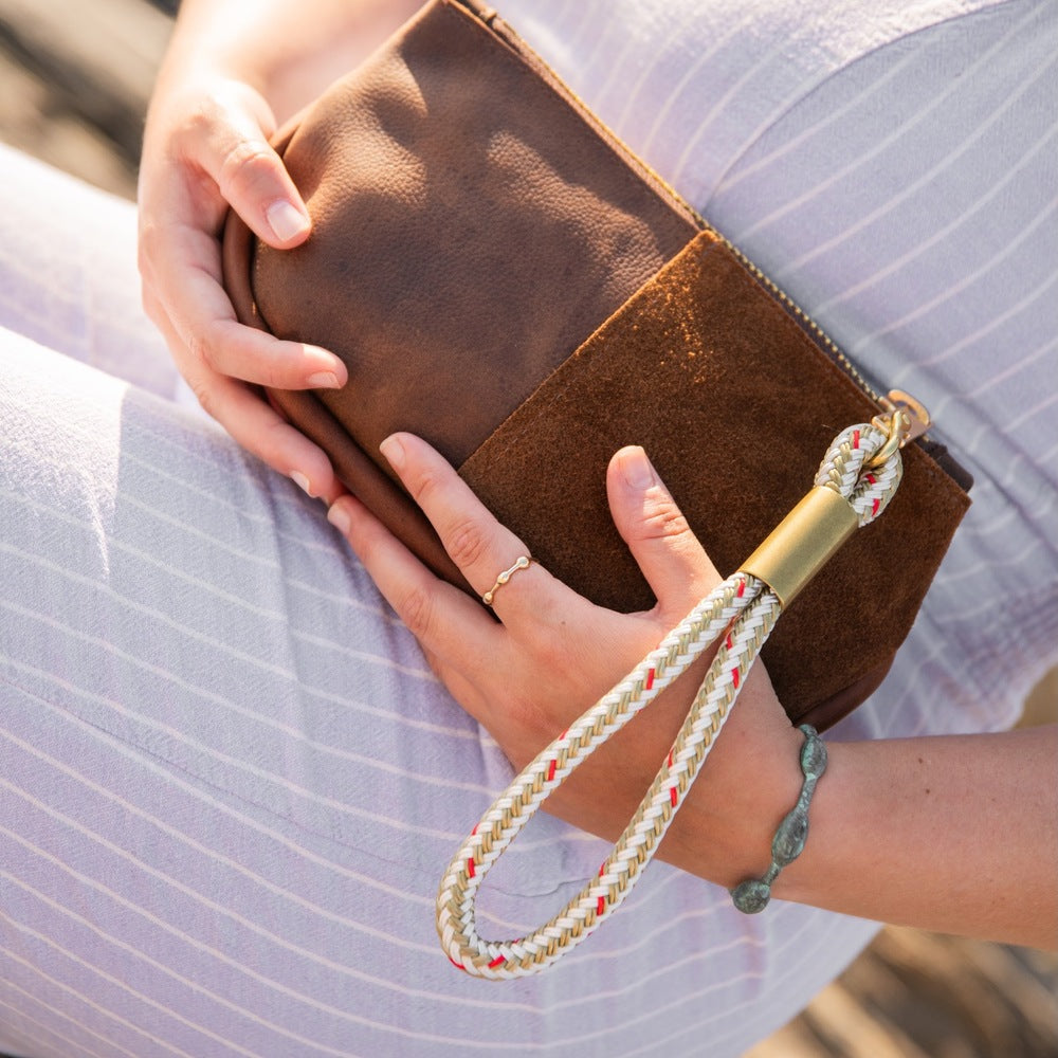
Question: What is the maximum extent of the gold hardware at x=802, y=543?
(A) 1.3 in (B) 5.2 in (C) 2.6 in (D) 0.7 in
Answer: A

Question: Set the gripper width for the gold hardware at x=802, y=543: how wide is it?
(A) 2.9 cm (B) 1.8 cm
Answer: B

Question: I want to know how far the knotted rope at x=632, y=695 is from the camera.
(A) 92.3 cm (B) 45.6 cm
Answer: B

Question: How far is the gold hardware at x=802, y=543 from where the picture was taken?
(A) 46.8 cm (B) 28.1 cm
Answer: A

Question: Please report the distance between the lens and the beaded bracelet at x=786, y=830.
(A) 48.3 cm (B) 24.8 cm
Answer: A

